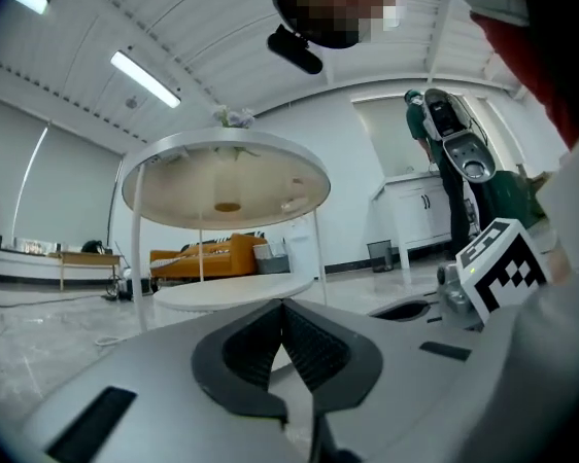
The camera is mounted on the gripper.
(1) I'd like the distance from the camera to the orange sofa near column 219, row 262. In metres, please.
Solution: Around 1.44 metres
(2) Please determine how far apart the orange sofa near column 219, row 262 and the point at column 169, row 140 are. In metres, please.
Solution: Around 1.44 metres
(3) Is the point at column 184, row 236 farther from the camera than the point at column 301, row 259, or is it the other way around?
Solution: The point at column 184, row 236
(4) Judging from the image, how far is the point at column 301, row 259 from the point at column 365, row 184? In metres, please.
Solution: Around 1.19 metres
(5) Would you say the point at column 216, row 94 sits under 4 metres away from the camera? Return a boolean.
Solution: True
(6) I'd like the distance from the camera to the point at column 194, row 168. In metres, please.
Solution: Around 0.23 metres
